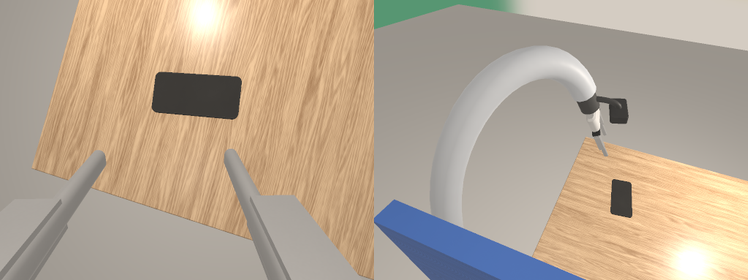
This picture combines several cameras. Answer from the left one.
the phone distance from fingertips (centimetres):
29
